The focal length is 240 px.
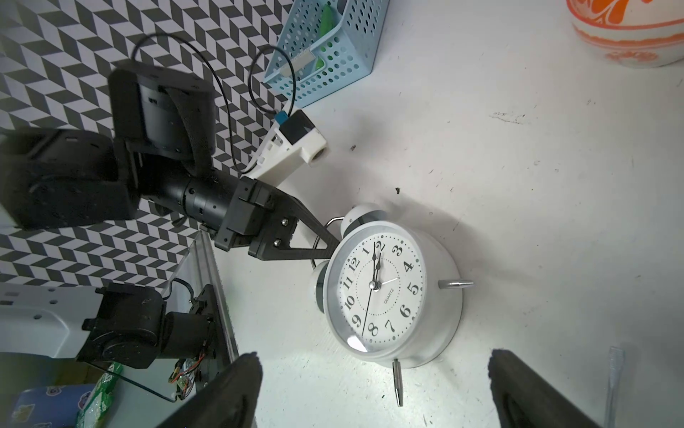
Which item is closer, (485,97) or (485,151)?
(485,151)

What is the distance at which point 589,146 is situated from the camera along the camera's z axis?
176 mm

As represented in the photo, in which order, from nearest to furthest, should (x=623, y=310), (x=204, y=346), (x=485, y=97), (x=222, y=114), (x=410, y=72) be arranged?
(x=623, y=310) → (x=485, y=97) → (x=410, y=72) → (x=204, y=346) → (x=222, y=114)

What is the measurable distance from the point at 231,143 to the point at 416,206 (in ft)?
1.562

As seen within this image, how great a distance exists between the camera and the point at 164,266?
564mm

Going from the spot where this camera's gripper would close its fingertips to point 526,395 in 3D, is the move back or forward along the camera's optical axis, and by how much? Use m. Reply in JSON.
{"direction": "back", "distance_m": 0.026}

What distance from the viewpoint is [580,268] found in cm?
15.5

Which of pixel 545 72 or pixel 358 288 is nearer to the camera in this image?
pixel 358 288

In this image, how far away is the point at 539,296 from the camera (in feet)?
0.530

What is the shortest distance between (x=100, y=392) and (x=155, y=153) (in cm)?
64.4

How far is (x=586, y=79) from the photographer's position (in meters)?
0.193

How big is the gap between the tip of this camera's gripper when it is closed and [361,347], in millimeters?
84

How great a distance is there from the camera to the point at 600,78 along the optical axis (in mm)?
187

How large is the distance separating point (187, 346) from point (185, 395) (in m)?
0.076

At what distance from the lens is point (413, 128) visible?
0.284 meters

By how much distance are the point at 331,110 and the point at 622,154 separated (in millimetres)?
358

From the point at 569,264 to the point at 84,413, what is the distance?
923 millimetres

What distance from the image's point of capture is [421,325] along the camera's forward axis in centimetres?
15.4

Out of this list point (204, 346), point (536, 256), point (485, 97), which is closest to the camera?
point (536, 256)

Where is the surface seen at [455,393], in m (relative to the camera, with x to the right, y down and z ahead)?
(0.069, 0.113, 0.171)

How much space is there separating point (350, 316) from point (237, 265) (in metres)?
0.297

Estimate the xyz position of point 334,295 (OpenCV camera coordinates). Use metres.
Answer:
(-0.020, 0.057, 0.200)

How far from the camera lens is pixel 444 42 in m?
0.306

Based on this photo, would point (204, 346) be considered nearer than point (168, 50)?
Yes

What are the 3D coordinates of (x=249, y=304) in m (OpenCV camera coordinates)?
(-0.160, 0.111, 0.351)

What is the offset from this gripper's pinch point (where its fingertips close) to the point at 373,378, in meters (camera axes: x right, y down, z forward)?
(0.008, 0.076, 0.116)

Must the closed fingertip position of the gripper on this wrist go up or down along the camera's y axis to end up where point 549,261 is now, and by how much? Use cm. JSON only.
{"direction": "up", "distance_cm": 2.6}
